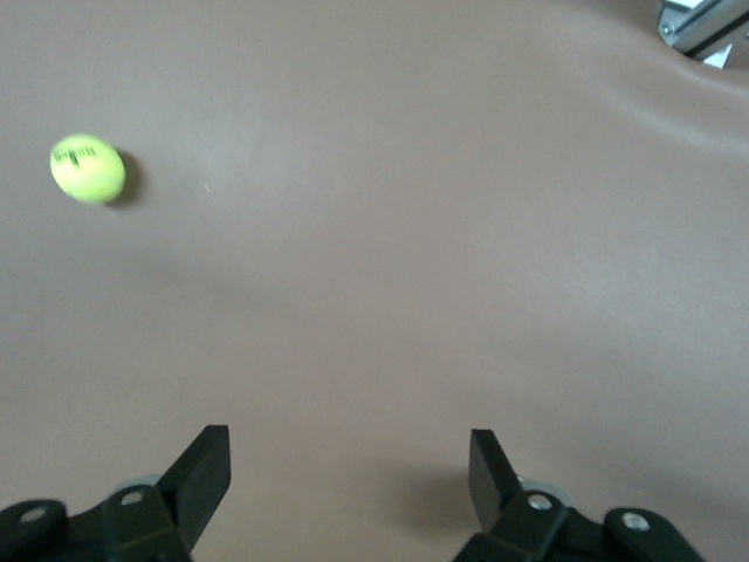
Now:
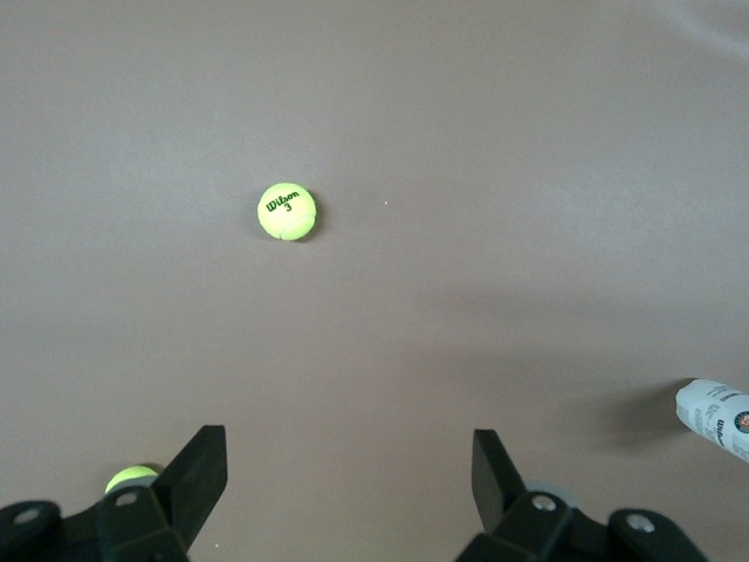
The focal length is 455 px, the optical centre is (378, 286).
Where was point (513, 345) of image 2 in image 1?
[312, 380]
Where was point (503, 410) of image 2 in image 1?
[287, 448]
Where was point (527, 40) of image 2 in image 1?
[399, 46]
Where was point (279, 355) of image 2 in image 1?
[63, 321]
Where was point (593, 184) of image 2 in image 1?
[440, 224]
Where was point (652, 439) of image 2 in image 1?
[447, 528]
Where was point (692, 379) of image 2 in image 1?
hidden
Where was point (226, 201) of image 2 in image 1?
[43, 145]
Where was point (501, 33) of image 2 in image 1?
[372, 32]
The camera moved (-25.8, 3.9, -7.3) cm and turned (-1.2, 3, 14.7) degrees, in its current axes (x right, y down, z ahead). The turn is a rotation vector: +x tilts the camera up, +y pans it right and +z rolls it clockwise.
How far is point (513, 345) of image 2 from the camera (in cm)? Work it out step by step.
Same point in image 1: (312, 380)
Lens distortion: small
Corrected for the turn = (312, 380) rotated by (1.2, -3, -14.7) degrees = (313, 388)
Parallax in x = 313 − 513 = -200 px
Pixels from centre = 313 − 378 = -65 px
Depth = (focal length × move right − pixels from centre × move ahead) ÷ parallax = (455 × (-25.8) − (-65) × (-7.3)) ÷ (-200) = (-11739 − 474.5) ÷ (-200) = -12213.5 ÷ (-200) = 61.1 cm
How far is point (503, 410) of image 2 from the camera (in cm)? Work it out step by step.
Same point in image 1: (287, 448)
Lens distortion: small
Corrected for the turn = (287, 448) rotated by (1.2, -3, -14.7) degrees = (306, 460)
Parallax in x = 306 − 503 = -197 px
Pixels from centre = 306 − 378 = -72 px
Depth = (focal length × move right − pixels from centre × move ahead) ÷ parallax = (455 × (-25.8) − (-72) × (-7.3)) ÷ (-197) = (-11739 − 525.6) ÷ (-197) = -12264.6 ÷ (-197) = 62.3 cm
